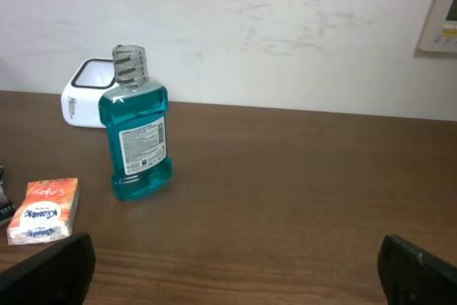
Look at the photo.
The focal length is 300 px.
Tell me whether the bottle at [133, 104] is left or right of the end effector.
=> left
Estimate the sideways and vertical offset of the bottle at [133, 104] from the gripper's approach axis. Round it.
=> 11 cm left / 2 cm down
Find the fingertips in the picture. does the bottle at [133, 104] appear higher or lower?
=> higher
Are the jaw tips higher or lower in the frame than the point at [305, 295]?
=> higher
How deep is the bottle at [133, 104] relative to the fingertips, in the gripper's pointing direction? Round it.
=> 22 cm
